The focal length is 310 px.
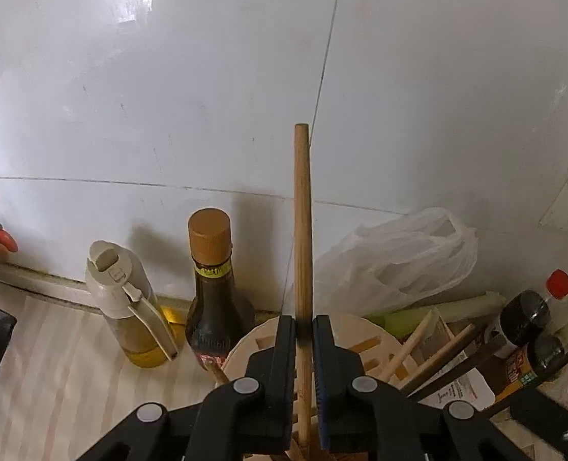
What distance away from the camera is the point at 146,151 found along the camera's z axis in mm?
223

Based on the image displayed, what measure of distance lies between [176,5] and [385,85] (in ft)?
0.478

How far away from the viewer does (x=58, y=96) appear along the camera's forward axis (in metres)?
0.183

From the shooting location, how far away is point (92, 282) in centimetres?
23.8

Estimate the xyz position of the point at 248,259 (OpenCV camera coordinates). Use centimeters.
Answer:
(-3.6, 2.9, 30.3)

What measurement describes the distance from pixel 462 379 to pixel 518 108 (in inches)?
8.94

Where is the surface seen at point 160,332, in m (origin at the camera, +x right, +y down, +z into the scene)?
(-0.120, 0.096, 0.265)

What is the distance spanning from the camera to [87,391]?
0.292 metres

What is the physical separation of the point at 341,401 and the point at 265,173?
18.6 cm

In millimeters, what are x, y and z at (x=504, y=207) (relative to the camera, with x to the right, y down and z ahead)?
(206, -23, 232)

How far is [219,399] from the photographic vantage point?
72 mm

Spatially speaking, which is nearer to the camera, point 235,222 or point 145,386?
point 235,222

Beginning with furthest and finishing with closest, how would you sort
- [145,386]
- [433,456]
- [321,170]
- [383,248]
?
[145,386]
[383,248]
[321,170]
[433,456]

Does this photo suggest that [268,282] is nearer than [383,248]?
No

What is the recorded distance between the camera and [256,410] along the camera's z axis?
2.86 inches

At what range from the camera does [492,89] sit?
16.4cm

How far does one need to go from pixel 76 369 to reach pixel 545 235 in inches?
23.57

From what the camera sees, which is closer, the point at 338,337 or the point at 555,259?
the point at 338,337

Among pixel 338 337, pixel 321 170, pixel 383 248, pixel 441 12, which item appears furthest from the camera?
pixel 383 248

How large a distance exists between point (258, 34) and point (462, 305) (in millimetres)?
339

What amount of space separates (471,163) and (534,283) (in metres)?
0.242

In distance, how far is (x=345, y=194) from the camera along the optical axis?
0.795 feet

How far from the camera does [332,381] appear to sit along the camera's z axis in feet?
0.261
